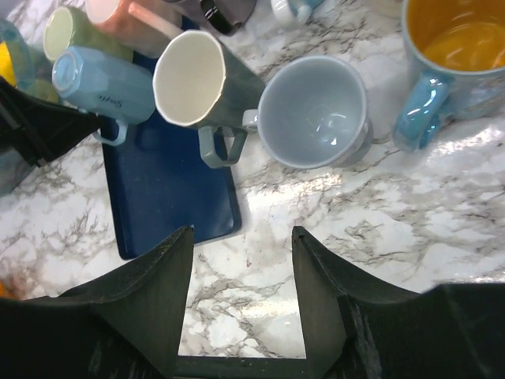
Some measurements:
### Would someone who claims the light blue mug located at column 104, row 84 lies left of the image centre be mistaken?
no

### Which side should I shove the light blue mug from, right or left, so it slides out of the frame across the more distant side edge?
left

### Want the dark blue tray located at column 163, row 189 closer to the image centre? Push it from which side, right or left?
left

